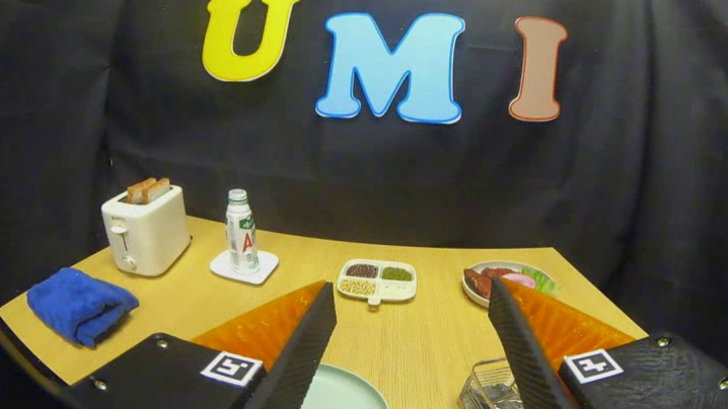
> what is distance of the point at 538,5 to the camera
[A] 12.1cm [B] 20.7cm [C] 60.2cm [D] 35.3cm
C
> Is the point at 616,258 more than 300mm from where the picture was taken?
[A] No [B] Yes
B
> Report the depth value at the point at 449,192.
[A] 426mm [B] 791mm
B
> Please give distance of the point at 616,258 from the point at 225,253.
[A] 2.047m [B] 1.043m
B
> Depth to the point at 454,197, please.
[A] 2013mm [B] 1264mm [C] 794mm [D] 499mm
C
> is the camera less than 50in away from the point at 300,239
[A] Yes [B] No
A
